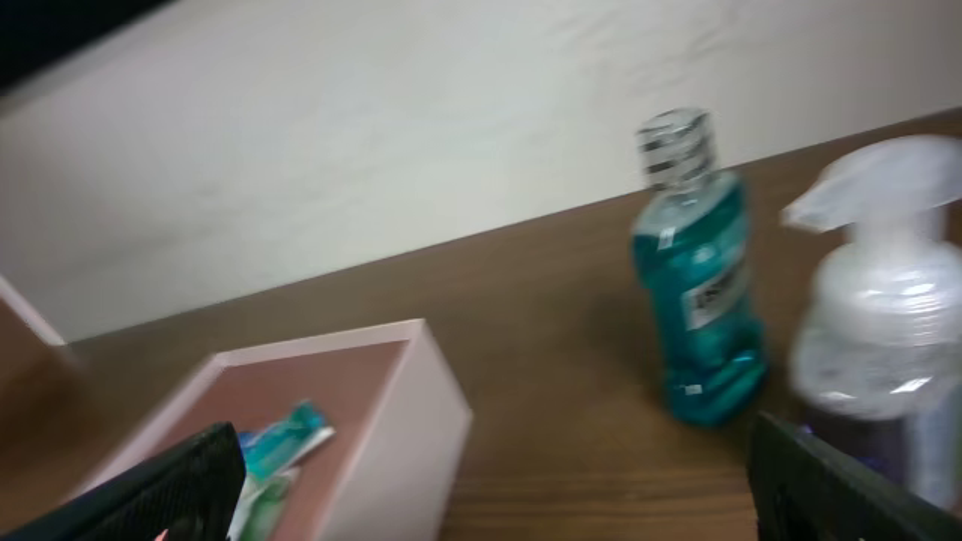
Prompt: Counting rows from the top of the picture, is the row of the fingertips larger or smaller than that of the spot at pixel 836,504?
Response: Smaller.

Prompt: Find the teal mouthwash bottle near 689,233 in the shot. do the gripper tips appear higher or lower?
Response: Lower.

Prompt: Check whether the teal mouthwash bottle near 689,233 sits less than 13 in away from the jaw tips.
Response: Yes.

